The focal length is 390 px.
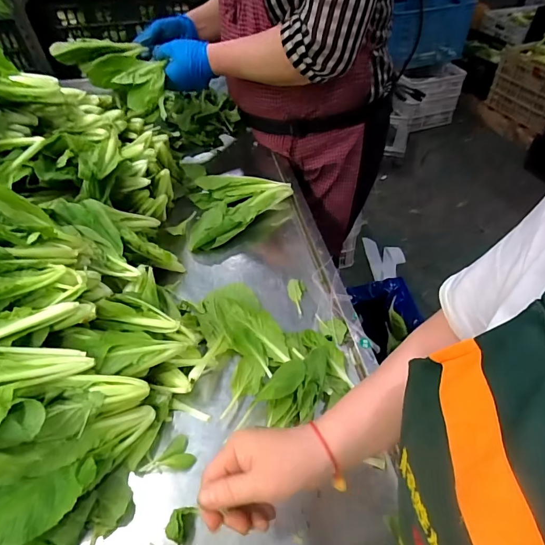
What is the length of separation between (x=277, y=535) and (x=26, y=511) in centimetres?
24.1

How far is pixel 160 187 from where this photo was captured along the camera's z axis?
2.359 feet

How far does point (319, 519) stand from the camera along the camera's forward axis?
39.9cm

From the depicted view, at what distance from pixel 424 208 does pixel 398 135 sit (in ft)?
1.98

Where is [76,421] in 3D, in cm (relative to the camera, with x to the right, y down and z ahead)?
(-19.8, 15.2, 40.1)

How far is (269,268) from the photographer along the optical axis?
2.174 ft

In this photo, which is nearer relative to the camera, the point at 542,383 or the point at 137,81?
the point at 542,383

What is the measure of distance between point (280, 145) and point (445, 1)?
5.860 feet

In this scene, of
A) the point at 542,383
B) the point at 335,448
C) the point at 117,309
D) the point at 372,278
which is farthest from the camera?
the point at 372,278

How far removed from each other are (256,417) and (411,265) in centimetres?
145.9

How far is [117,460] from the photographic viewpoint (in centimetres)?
43.3

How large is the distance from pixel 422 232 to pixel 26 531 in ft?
6.41

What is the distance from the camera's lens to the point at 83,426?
1.330ft

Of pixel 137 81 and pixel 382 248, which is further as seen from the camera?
pixel 382 248

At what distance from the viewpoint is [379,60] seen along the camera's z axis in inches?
29.51

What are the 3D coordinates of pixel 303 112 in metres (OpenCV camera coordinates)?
(0.064, -0.319, 0.800)

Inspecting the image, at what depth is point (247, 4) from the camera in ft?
2.29

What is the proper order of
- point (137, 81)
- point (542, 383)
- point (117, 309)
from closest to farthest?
point (542, 383), point (117, 309), point (137, 81)

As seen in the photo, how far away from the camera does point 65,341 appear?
0.47m

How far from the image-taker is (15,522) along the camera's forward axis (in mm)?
363

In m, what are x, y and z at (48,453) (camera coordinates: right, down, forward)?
(-0.216, 0.175, 0.382)

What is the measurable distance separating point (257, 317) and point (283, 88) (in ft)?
1.50

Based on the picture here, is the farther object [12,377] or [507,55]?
[507,55]
